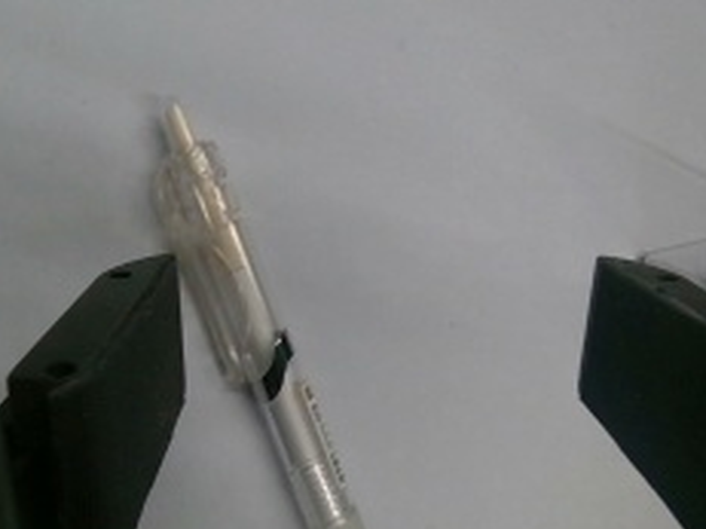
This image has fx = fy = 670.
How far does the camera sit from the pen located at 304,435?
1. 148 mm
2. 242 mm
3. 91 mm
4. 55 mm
1. 148 mm
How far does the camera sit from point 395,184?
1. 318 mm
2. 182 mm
2. 182 mm
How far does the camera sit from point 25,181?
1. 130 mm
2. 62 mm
1. 130 mm
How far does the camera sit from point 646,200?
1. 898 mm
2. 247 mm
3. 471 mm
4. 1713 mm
2. 247 mm
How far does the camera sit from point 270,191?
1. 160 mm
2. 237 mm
1. 160 mm
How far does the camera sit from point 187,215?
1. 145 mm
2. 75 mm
1. 145 mm
